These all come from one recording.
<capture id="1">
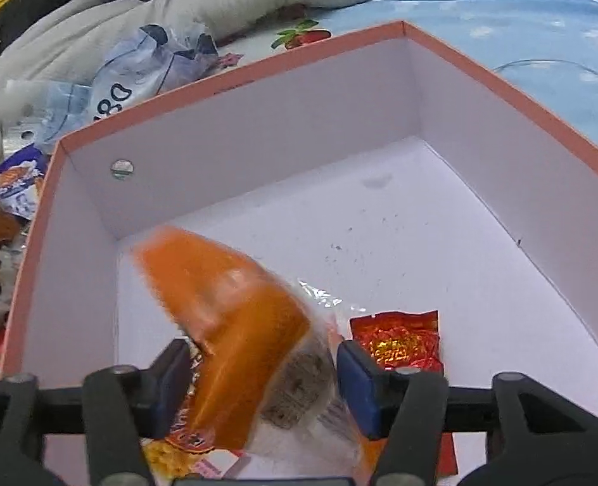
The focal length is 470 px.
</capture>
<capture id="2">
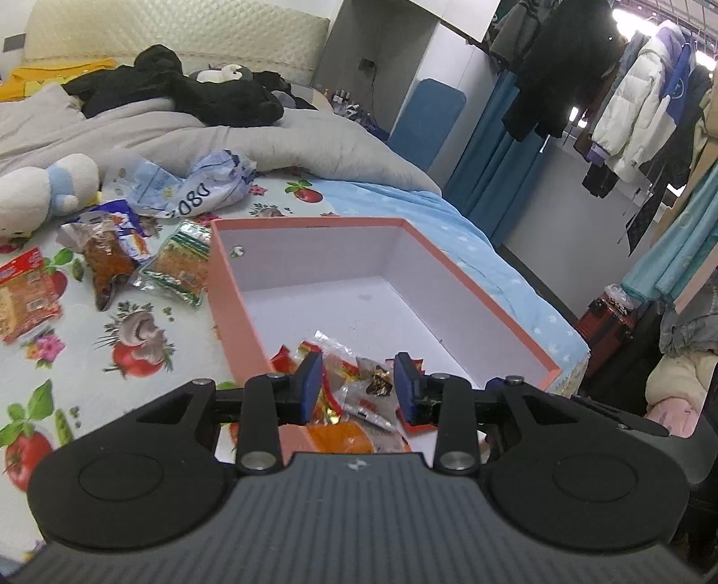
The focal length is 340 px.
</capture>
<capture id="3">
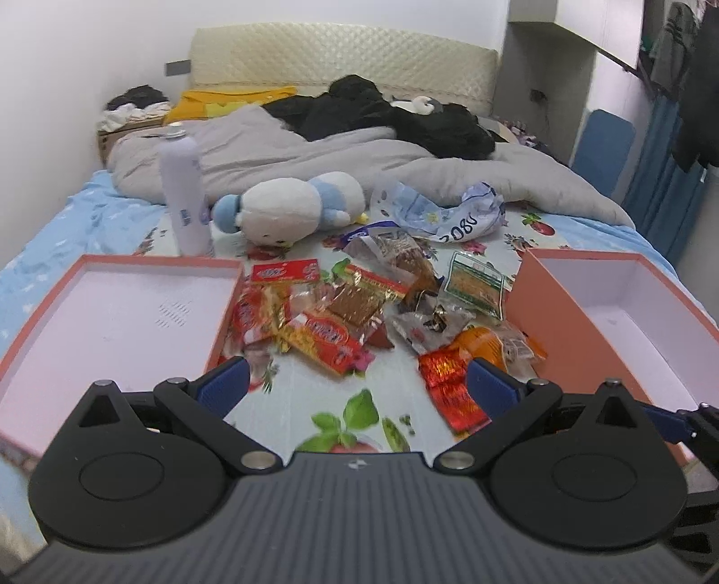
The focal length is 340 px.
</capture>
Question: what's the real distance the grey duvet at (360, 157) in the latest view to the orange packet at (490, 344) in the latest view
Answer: 48.6 cm

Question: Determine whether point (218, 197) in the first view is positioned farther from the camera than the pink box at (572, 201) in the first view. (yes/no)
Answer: yes

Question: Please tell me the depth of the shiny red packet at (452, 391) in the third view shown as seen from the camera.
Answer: 35.0 cm

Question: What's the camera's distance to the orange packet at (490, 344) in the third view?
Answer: 37.5 cm

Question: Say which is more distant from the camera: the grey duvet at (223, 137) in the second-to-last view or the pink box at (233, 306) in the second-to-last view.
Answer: the grey duvet

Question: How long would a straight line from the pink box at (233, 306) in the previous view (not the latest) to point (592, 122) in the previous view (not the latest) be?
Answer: 140.5 cm

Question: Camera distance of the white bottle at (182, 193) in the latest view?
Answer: 39.8 cm

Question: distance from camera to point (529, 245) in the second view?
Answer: 218.8 cm

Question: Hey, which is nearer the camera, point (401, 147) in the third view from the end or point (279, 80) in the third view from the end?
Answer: point (279, 80) in the third view from the end

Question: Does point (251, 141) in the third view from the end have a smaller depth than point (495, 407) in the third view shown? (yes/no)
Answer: no

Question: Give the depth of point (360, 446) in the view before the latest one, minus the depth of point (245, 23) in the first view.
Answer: -37.9 cm

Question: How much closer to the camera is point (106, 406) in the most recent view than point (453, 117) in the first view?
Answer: 27.2 cm

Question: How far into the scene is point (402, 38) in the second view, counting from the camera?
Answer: 162.9 cm

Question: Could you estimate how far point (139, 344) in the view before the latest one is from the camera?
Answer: 32.9 cm

